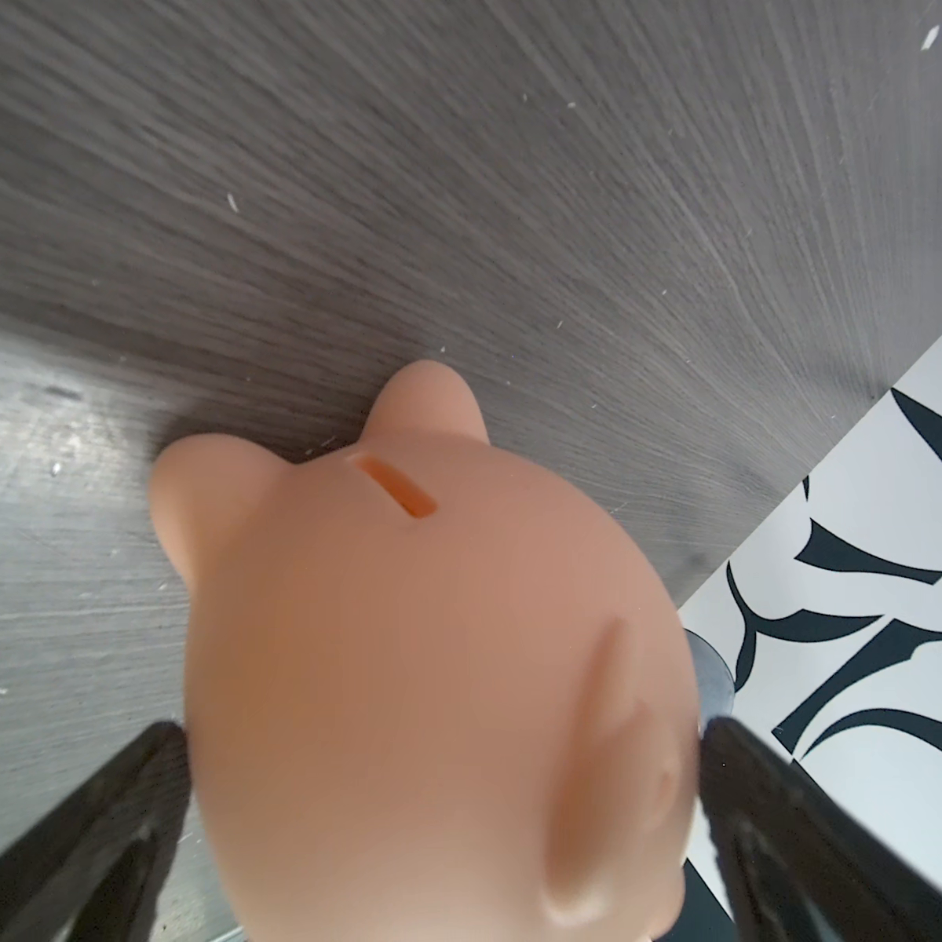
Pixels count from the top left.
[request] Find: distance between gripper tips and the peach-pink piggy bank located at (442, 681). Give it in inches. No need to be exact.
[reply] 1
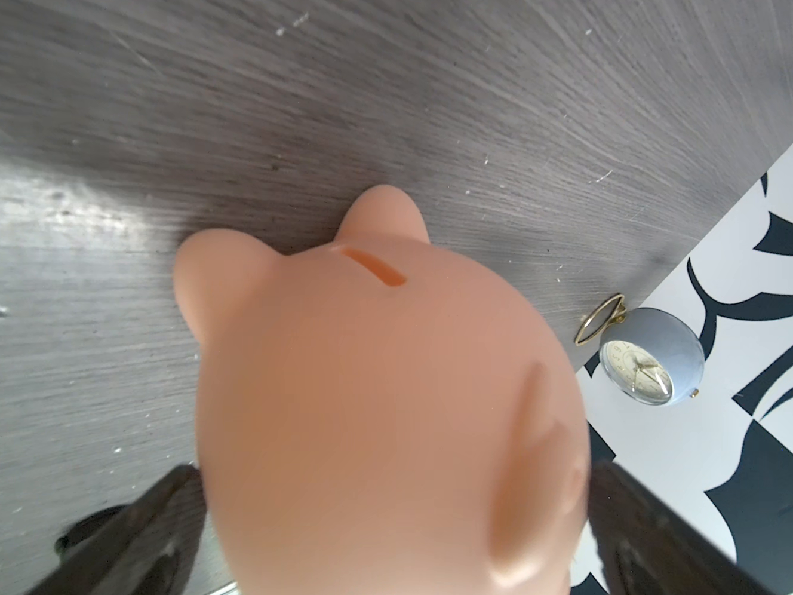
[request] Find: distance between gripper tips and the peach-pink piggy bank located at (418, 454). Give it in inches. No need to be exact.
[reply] 1
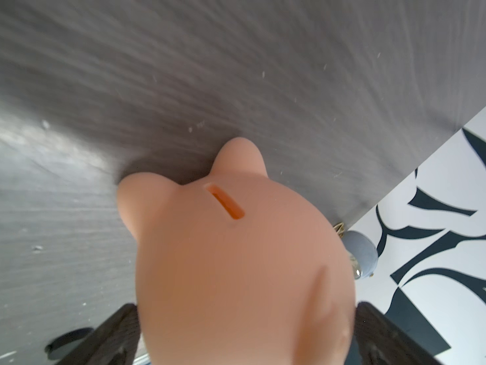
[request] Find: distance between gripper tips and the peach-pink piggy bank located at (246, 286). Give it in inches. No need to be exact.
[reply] 1
